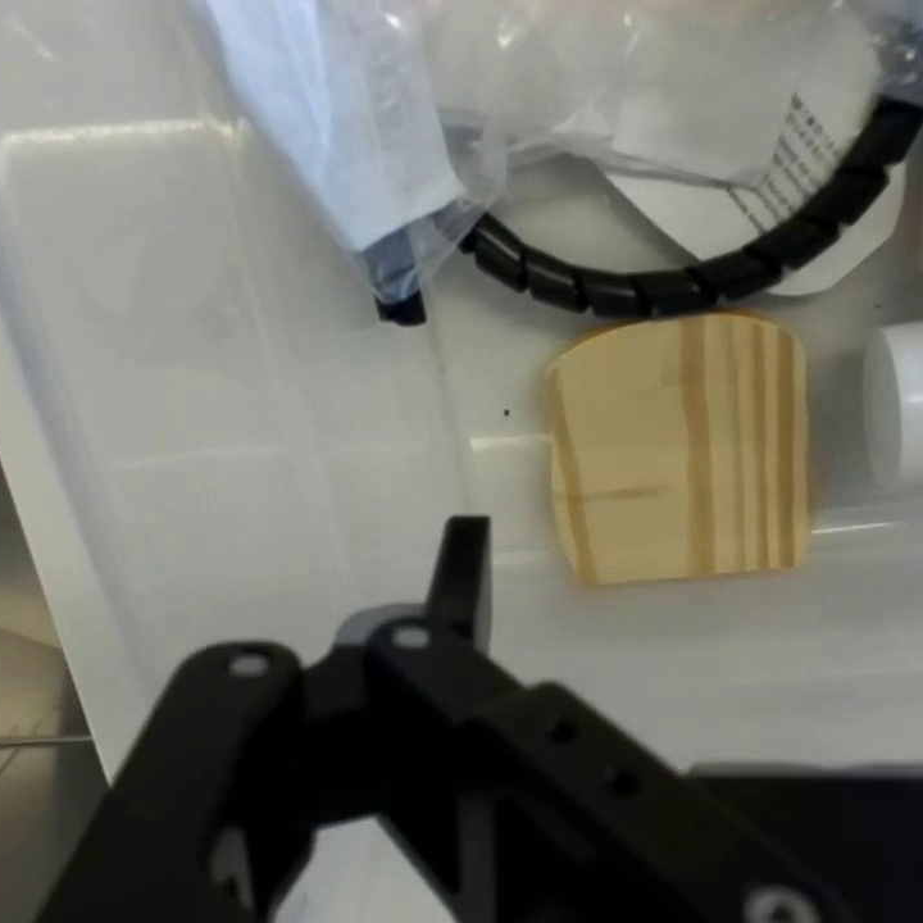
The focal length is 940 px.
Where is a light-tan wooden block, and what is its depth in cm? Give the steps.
Location: (673, 392)
Edge pixels: (553, 458), (808, 437)
Size in pixels = √((808 - 553)² + (458 - 437)²) = 256 px
True size ≈ 6.5 cm
Depth = focal length · true size / size in pixels = 940 · 6.5 / 256 = 23.9 cm
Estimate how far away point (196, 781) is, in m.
0.091
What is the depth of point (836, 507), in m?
0.254
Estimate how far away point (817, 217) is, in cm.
21.1
